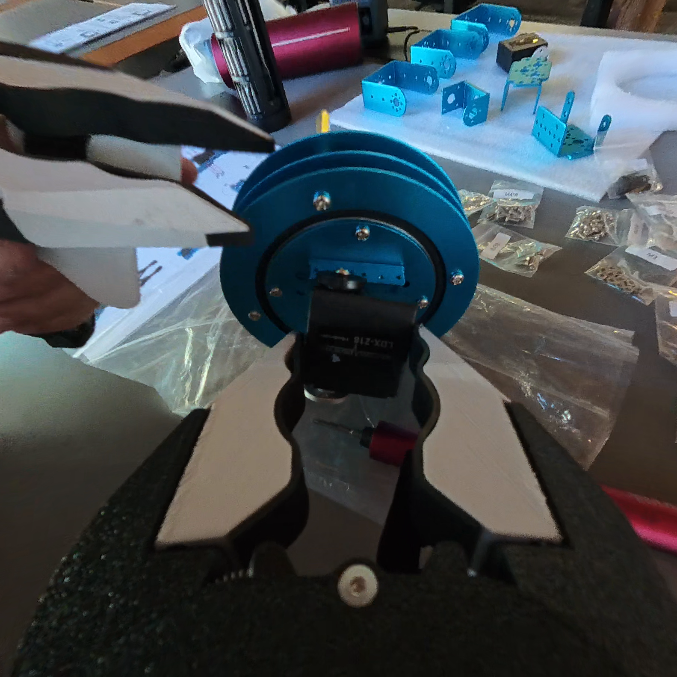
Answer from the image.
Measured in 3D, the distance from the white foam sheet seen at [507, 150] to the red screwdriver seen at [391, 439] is 29.2 centimetres.
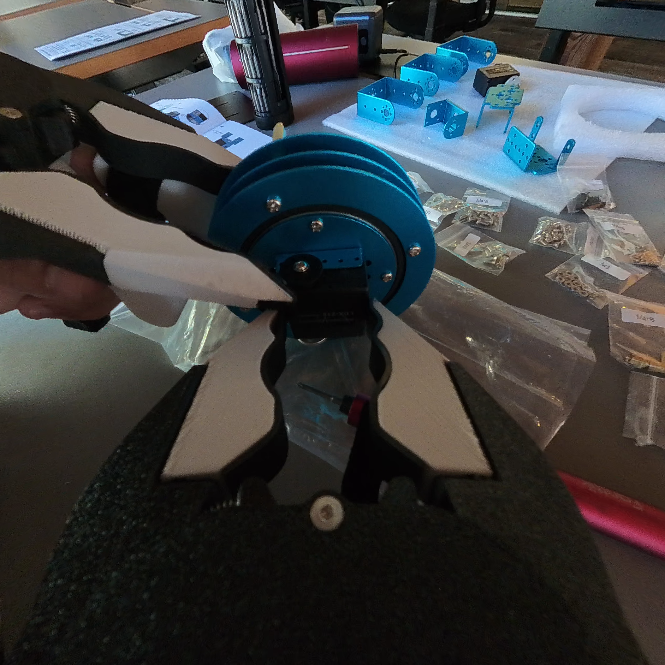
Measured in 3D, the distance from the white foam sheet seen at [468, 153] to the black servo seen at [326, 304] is 29.4 centimetres.
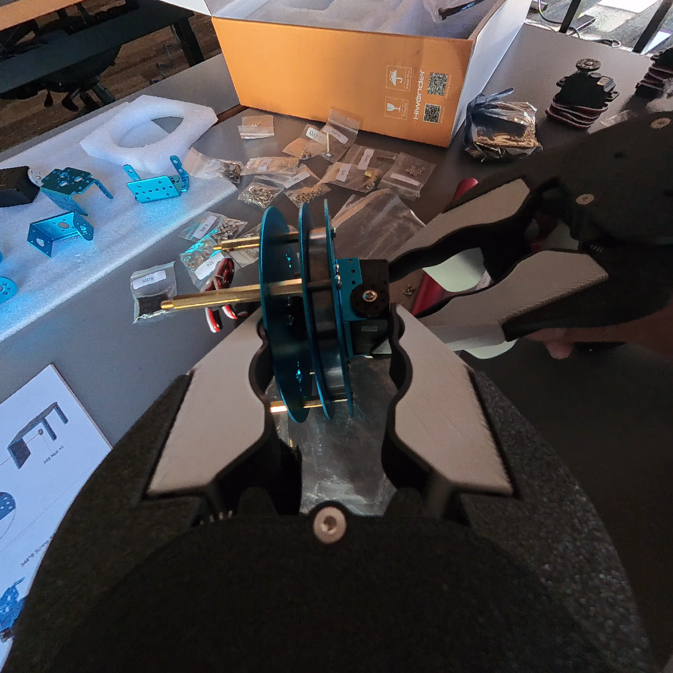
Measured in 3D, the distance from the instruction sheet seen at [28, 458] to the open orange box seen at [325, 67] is 43.3 centimetres.
